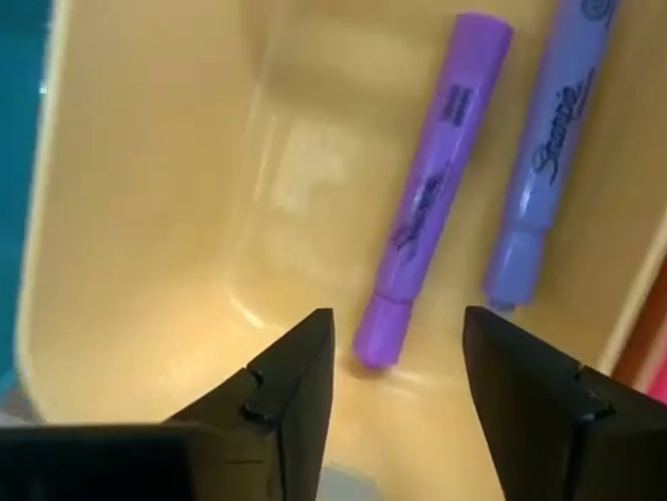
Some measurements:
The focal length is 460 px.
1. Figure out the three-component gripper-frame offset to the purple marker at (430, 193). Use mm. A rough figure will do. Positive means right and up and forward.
[+14, +19, +53]
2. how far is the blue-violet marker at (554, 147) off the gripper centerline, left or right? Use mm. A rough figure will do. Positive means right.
+50
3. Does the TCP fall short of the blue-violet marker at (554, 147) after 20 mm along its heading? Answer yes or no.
Yes.
